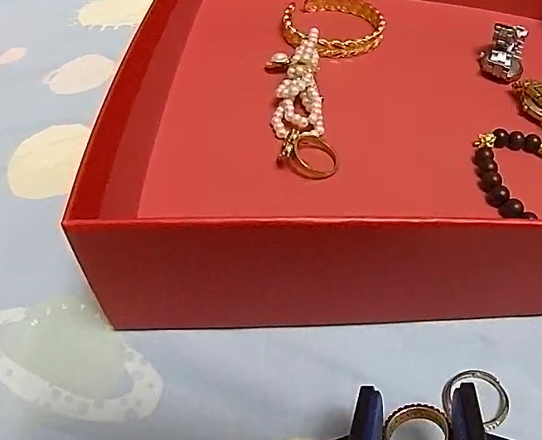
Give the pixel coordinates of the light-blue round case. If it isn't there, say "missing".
missing
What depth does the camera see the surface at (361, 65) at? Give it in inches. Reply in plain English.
The surface at (361, 65) is at a depth of 9.8 inches.
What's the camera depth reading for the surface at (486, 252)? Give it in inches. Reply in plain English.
The surface at (486, 252) has a depth from the camera of 5.0 inches.
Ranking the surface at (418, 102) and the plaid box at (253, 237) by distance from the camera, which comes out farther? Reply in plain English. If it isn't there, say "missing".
missing
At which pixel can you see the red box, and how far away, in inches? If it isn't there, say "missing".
(419, 284), 5.4 inches
